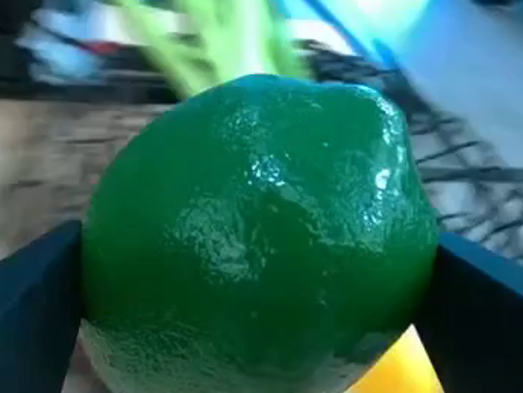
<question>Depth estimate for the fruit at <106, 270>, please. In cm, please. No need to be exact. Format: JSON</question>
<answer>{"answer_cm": 9}</answer>
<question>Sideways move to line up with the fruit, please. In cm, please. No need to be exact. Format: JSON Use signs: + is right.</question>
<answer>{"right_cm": -3}</answer>
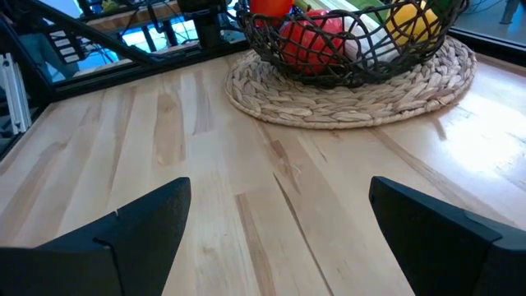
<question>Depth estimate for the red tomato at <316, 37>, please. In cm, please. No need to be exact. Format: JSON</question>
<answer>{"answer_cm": 31}</answer>
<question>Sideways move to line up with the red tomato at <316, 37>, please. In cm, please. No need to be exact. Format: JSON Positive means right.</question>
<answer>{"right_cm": 5}</answer>
